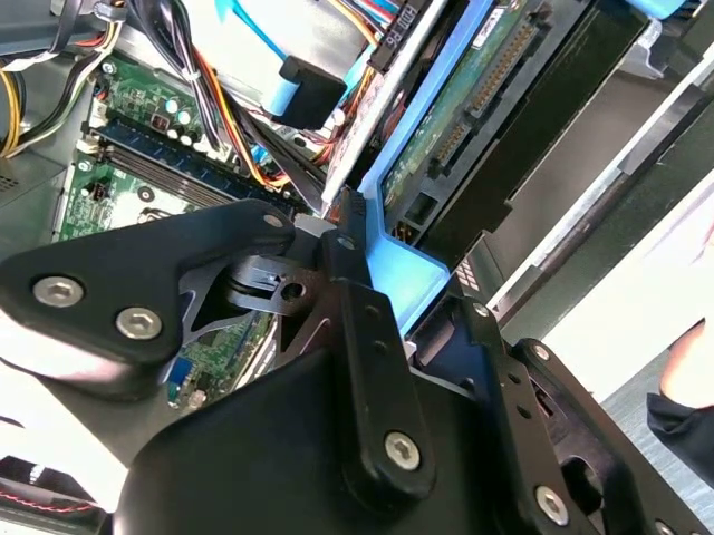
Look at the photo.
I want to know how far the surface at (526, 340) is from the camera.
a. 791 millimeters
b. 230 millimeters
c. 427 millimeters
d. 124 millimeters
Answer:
d
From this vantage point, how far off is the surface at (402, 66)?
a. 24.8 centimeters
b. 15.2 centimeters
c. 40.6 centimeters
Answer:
b
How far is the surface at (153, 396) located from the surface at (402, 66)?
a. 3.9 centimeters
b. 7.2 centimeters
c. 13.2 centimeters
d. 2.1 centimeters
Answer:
c
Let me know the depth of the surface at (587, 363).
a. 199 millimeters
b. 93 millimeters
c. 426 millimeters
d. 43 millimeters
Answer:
c
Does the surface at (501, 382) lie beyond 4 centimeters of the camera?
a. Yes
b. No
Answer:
a
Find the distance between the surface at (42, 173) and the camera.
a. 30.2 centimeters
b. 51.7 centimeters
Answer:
a
